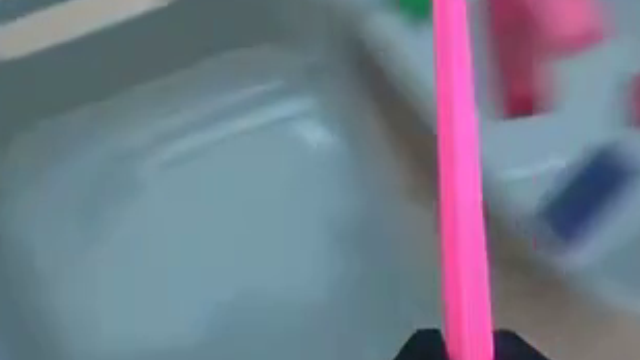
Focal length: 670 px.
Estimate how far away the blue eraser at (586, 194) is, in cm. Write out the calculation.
Actual span ≈ 4.3 cm
Opposite edges: (550, 230), (624, 157)
Span in the image = √((624 - 550)² + (230 - 157)²) = 104 px
Depth = focal length · actual span / span in the image = 670 · 4.3 / 104 = 27.7 cm
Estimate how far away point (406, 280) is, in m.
0.26
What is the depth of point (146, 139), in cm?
24.7
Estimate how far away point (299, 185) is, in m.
0.25
